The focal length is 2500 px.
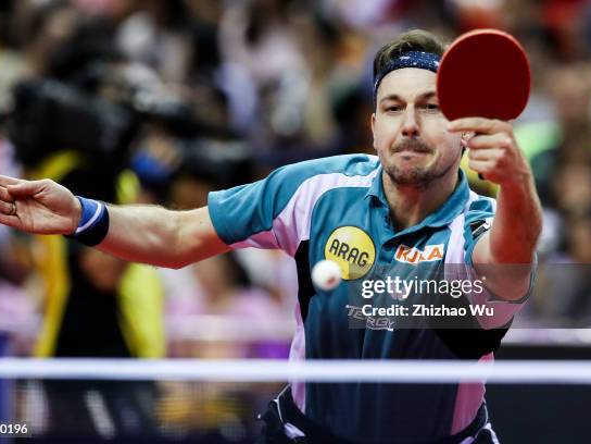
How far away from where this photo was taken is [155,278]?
15138mm

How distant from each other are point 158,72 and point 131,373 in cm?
1279

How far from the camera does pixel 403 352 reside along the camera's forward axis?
773 centimetres

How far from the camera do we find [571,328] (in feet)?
35.4

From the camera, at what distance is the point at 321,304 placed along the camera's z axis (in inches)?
311

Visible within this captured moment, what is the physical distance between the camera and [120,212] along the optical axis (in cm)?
815

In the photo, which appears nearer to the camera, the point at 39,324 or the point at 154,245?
the point at 154,245

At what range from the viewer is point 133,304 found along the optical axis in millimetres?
14427

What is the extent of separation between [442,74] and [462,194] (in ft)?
3.41

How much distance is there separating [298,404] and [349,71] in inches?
454

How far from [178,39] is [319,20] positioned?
1804 millimetres

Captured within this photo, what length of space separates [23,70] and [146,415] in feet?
39.9

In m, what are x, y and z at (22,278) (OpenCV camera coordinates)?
(-1.95, 0.40, 17.85)

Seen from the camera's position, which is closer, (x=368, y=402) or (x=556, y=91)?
(x=368, y=402)

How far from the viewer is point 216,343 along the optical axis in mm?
11718

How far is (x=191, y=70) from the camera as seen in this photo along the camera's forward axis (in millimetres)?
21045

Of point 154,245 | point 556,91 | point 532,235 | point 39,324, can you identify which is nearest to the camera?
point 532,235

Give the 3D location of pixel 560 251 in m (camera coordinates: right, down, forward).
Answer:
(1.59, 0.18, 15.06)

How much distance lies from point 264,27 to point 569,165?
660cm

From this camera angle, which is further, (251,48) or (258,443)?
(251,48)

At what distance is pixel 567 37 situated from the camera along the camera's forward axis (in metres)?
18.7

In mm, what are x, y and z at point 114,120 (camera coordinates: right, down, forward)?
(-1070, -601, 14794)

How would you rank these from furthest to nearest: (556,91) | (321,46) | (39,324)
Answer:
(321,46) → (556,91) → (39,324)
